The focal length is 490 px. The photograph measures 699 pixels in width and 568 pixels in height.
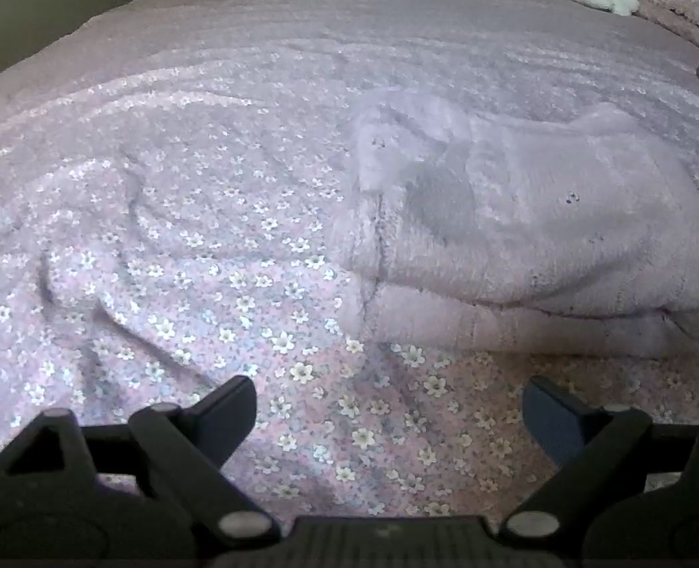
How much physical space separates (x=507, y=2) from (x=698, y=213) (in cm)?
84.5

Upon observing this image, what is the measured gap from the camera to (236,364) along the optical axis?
0.773 feet

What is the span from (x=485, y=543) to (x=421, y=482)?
0.462 ft

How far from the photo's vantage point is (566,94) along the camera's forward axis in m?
0.471

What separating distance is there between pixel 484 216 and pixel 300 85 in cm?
32.5

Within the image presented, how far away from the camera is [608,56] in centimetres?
59.3

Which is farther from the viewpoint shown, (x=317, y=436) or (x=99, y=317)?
(x=99, y=317)

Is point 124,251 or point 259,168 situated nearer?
point 124,251

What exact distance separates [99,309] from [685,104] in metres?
0.648

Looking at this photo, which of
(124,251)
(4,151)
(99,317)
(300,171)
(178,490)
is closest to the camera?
(178,490)

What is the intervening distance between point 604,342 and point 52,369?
287mm

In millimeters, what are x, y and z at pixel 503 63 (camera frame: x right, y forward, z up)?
(185, 542, 271)

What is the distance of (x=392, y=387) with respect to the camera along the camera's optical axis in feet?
0.735

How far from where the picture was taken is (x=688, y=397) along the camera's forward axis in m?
0.206

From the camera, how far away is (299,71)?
51.7 centimetres

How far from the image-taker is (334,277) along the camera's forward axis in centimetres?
27.0

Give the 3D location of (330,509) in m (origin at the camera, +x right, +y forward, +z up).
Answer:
(-0.009, 0.183, -0.090)

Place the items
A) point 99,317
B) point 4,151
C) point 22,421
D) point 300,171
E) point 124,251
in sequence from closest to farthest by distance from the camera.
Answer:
point 22,421 → point 99,317 → point 124,251 → point 300,171 → point 4,151

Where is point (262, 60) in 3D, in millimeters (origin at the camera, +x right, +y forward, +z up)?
(-110, 553, 270)

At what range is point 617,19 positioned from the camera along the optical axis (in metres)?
0.860

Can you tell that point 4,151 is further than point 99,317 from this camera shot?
Yes

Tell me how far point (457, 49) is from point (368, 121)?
14.95 inches

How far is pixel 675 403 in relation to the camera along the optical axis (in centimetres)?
20.4
